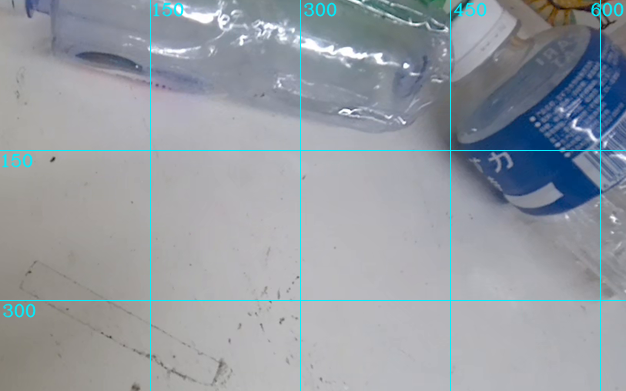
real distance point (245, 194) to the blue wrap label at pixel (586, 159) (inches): 5.3
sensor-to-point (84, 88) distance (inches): 8.1
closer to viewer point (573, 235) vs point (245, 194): point (245, 194)
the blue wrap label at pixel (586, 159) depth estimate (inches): 9.7
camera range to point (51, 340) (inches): 6.7
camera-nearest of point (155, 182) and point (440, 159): point (155, 182)
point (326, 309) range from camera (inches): 9.1
